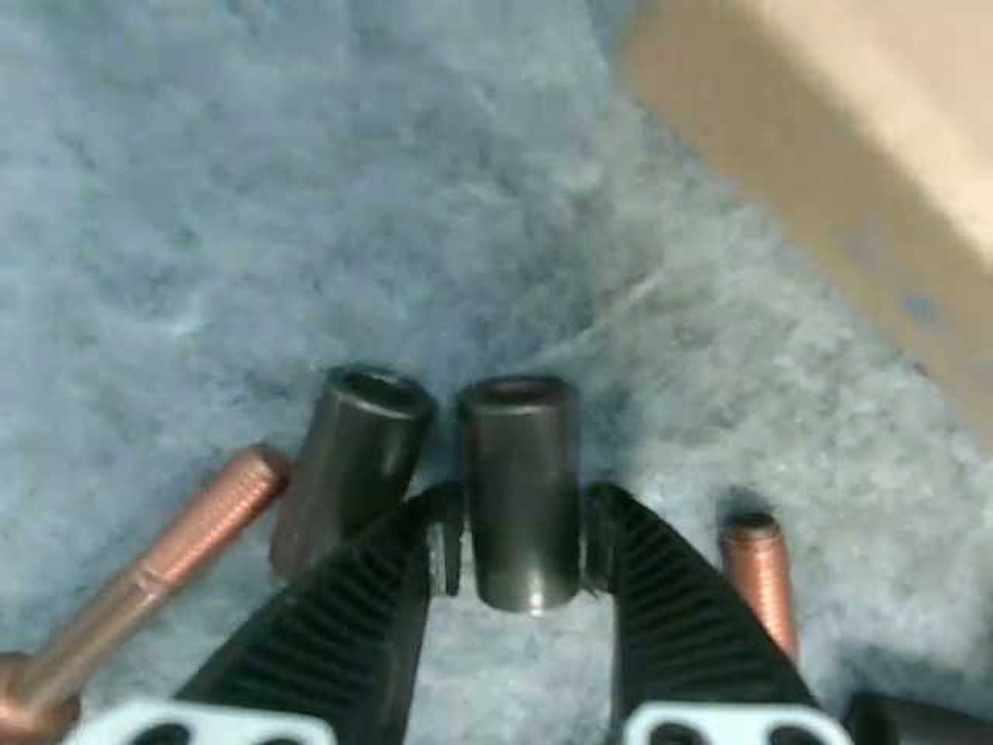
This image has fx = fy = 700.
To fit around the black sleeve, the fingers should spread 0.018 metres.
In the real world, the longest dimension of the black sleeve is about 0.038 metres.
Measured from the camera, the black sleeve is 0.105 metres away.
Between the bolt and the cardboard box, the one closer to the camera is the cardboard box.
